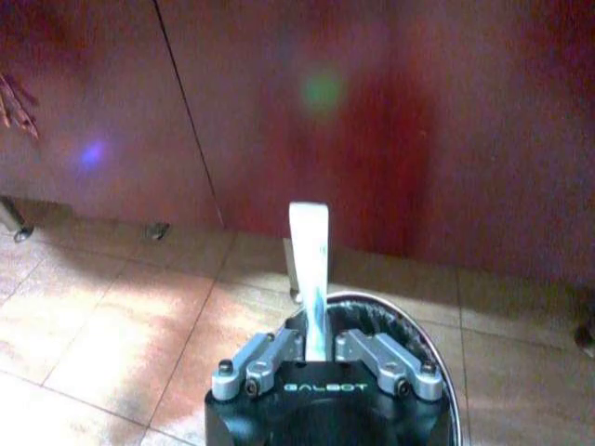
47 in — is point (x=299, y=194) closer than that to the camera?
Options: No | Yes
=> Yes
